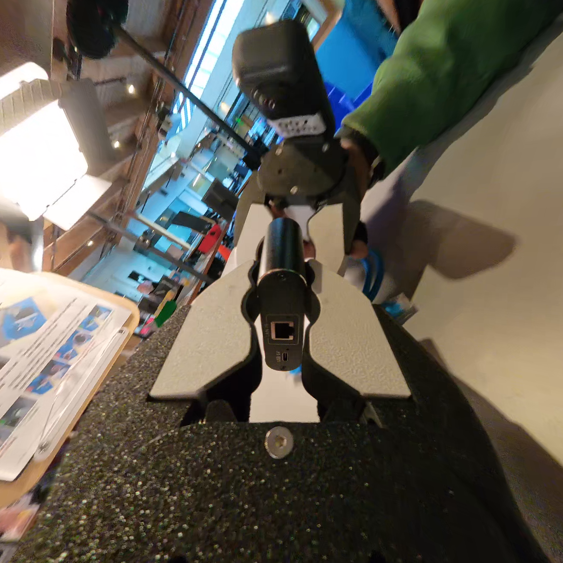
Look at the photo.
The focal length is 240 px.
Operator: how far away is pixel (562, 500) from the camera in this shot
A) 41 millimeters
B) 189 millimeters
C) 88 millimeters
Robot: C
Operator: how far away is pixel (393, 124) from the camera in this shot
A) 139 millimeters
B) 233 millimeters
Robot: B
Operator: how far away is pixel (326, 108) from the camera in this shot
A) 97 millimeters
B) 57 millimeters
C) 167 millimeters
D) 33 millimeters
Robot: C
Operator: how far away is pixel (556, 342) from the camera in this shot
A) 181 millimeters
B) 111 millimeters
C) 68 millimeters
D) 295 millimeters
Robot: B
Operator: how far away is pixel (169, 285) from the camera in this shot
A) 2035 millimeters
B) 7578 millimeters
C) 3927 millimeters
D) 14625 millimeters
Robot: C
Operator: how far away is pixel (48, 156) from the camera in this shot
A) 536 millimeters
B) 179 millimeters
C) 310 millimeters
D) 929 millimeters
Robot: A
